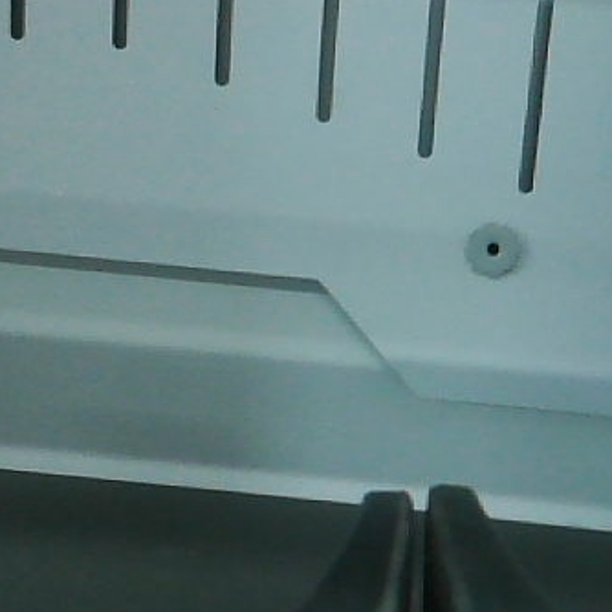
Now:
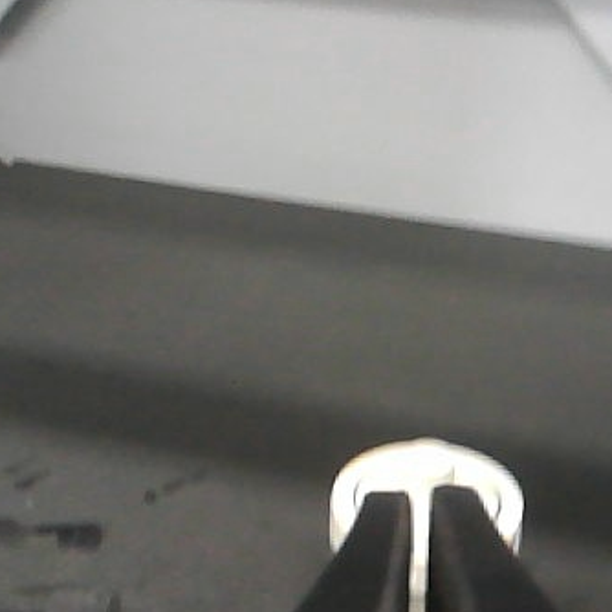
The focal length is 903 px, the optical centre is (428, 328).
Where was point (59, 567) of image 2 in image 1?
out of view
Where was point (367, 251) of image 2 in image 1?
[139, 527]
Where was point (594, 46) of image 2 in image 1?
[357, 325]
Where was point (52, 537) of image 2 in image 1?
out of view
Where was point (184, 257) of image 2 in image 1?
out of view
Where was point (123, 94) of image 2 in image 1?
out of view
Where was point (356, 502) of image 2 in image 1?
out of view
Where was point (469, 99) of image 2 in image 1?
[244, 372]
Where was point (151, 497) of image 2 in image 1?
out of view
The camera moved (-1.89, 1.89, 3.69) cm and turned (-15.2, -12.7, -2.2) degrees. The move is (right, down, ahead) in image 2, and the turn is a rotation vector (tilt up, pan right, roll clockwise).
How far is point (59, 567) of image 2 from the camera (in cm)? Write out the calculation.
Same point in image 1: out of view, so can't triangulate
Depth ≈ 44.5 cm
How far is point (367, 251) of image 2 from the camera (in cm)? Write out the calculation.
Same point in image 1: (139, 527)
Lens distortion: small
Corrected for the turn = (139, 527) rotated by (15.2, 12.7, 2.2) degrees = (350, 273)
Disparity in y = 273 − 251 = 22 px
Pixels from centre = 273 − 328 = -55 px
Depth = (focal length × move down − pixels from centre × move ahead) / disparity = (903 × 1.89 − (-55) × 3.69) / 22 = (1706.67 − (-202.95)) / 22 = 1909.62 / 22 = 86.8 cm
